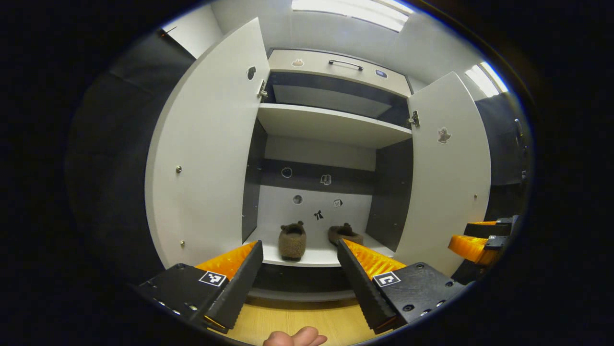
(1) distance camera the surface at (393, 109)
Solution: Around 48.5 cm
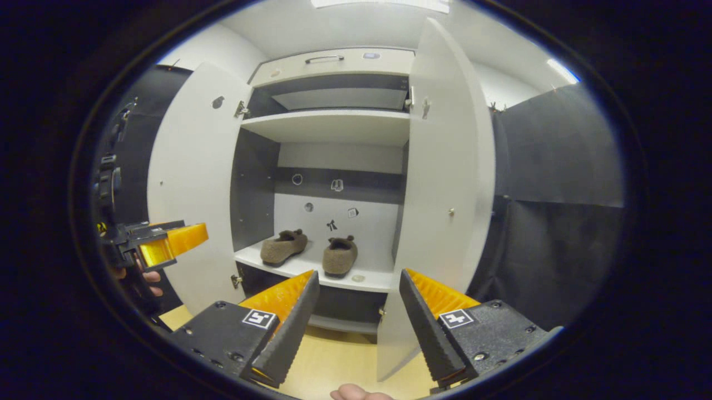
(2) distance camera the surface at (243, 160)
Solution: Around 45.8 cm
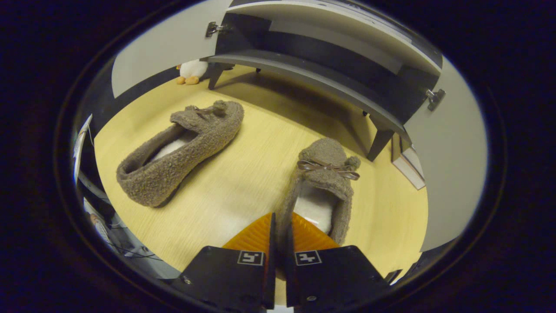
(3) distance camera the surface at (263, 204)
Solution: Around 16.7 cm
